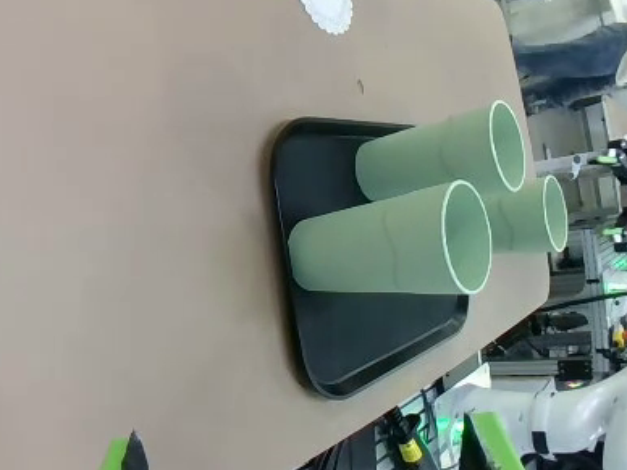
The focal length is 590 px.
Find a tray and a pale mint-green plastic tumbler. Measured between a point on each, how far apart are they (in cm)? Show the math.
Tray: at (353, 338), depth ≈ 56.8 cm
Pale mint-green plastic tumbler: at (420, 241), depth ≈ 40.9 cm
Gap in the image plane ≈ 10.5 cm
Depth gap = 56.8 − 40.9 = 15.9 cm
Total distance = √(gap in the image plane² + depth gap²) = √(10.5² + 15.9²) = 19.1 cm
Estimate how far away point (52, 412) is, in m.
0.330
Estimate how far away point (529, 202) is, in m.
0.599
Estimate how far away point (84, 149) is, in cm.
37.1
